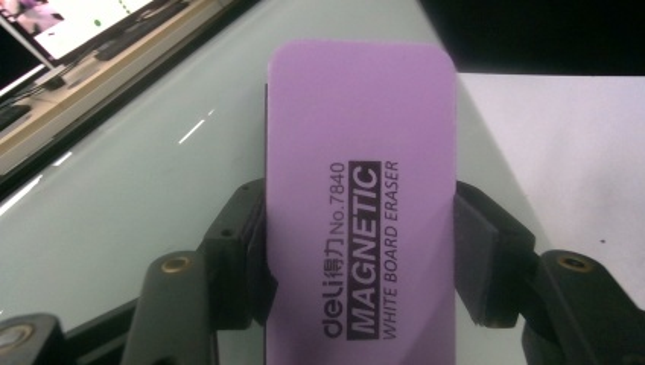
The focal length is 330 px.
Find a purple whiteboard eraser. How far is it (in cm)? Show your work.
Position in the image: (361, 155)
Opposite edges: (266, 202), (450, 204)
Size in pixels = √((450 - 266)² + (204 - 202)²) = 184 px
True size ≈ 4.8 cm
Distance from the camera = focal length × true size / size in pixels = 330 × 4.8 / 184 = 8.6 cm
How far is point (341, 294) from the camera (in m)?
0.084
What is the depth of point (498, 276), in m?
0.071
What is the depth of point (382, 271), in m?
0.085
